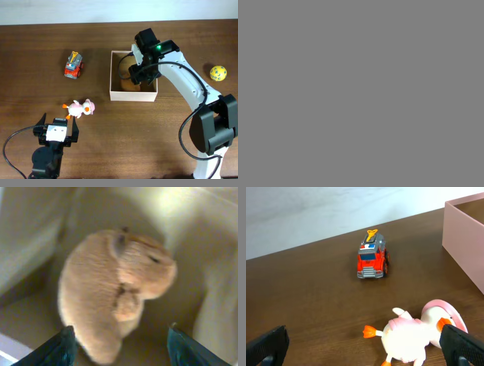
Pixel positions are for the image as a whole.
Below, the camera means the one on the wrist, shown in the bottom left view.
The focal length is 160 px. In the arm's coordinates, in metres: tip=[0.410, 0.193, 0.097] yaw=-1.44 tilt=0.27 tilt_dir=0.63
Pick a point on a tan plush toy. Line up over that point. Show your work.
Tan plush toy: pixel (110, 295)
Spot straight below the gripper: (128, 313)
Gap right in the image ≈ -0.015 m
Gap up in the image ≈ 0.012 m
Image right, in the arm's axes = (cos(yaw), sin(yaw)) = (cos(-1.44), sin(-1.44)) = (0.130, -0.991)
Image up, in the arm's axes = (-sin(yaw), cos(yaw)) = (0.991, 0.130)
Move = gap right × image right + gap up × image up = -0.015 × (0.130, -0.991) + 0.012 × (0.991, 0.130) = (0.010, 0.016) m
Target = tip + move = (0.410, 0.193) + (0.010, 0.016) = (0.420, 0.209) m
Length of the move = √(0.010² + 0.016²) = 0.019 m
Already lined up (within 0.02 m)? 0.019 < 0.02, so yes
